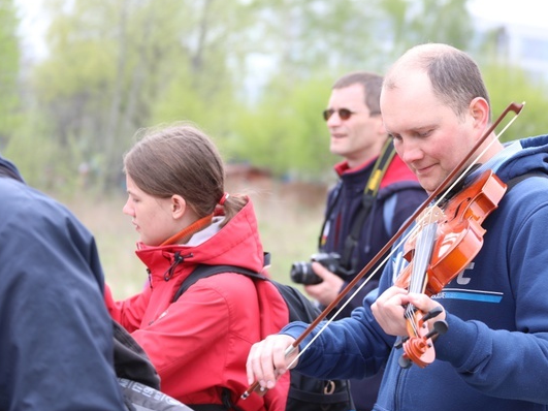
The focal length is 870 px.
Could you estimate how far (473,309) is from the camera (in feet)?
7.81

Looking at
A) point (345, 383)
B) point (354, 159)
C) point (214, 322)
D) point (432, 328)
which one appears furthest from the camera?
point (354, 159)

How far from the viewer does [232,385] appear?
9.70 feet

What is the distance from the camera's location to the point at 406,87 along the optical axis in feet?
8.19

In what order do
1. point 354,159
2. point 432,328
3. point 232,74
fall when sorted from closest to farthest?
point 432,328 → point 354,159 → point 232,74

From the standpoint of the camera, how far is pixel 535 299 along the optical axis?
218 cm

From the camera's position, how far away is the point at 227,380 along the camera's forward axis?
293 cm

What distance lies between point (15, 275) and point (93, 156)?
28495 millimetres

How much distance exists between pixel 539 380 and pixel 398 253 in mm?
849

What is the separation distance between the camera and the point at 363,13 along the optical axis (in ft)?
155

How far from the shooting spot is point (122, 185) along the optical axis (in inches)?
1022

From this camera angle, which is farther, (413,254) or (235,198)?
(235,198)

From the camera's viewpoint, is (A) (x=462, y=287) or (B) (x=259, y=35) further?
(B) (x=259, y=35)

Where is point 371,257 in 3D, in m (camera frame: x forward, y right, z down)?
(4.33, 0.48, 0.26)

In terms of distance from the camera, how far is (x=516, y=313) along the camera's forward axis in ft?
7.41

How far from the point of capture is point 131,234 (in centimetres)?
1915

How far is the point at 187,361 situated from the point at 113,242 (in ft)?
51.1

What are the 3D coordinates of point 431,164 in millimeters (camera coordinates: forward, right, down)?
(2512, 457, -118)

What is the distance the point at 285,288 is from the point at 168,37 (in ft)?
95.6

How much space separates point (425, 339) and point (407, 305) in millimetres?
115

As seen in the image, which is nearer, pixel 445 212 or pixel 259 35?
pixel 445 212

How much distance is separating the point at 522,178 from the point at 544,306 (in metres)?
0.42

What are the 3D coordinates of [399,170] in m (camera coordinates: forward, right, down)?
(4.48, 0.65, -0.18)
